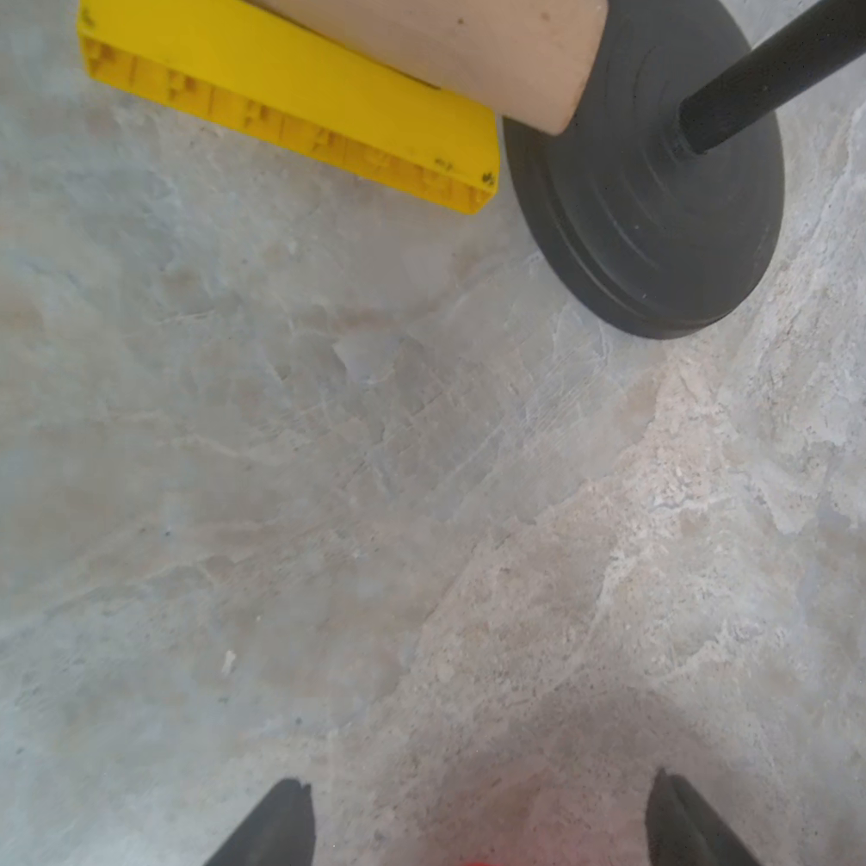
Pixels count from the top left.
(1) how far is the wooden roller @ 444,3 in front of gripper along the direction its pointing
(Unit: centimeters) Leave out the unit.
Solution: 9.2
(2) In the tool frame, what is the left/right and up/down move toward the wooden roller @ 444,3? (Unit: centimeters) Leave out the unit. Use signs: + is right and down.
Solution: [-0.9, -11.6]
